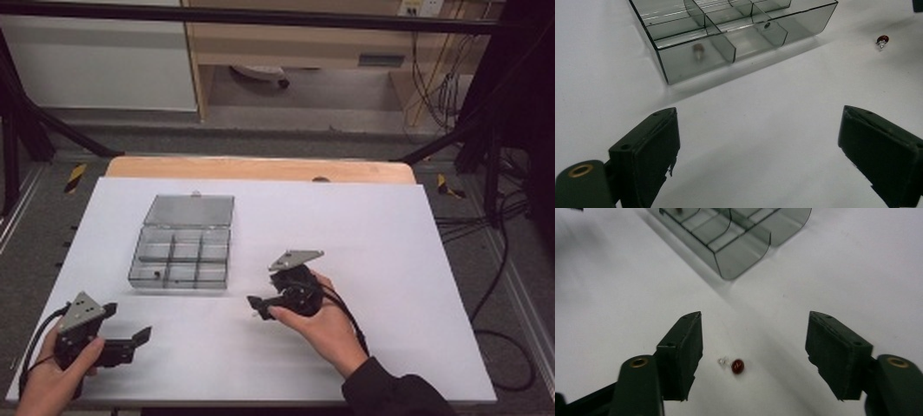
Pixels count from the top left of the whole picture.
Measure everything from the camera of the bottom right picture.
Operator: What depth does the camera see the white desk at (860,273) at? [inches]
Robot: I'd say 6.7 inches.
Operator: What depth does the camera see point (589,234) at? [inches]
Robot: I'd say 10.0 inches.
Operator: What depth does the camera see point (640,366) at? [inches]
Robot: I'd say 2.5 inches.
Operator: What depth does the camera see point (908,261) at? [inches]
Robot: I'd say 6.7 inches.
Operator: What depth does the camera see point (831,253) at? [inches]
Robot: I'd say 7.3 inches.
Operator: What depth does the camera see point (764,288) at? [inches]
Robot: I'd say 6.9 inches.
